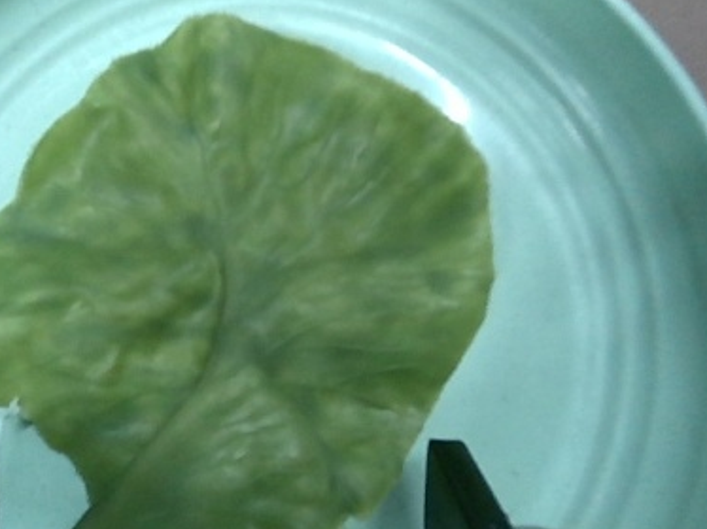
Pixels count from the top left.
how to center the jaws on the mint green plate located at x=615, y=395? left or right, up or down, how much
In millimeters, please. Reply in plain English. The offset is 88 mm right and 20 mm up.
image from the wrist: is it up or down to get on the crinkled green lettuce located at x=224, y=293
Reply in plain English. Should be up.
I want to know how far the crinkled green lettuce located at x=224, y=293 is from the camera. In millimeters, please. Reply in plain English. Approximately 157 mm.
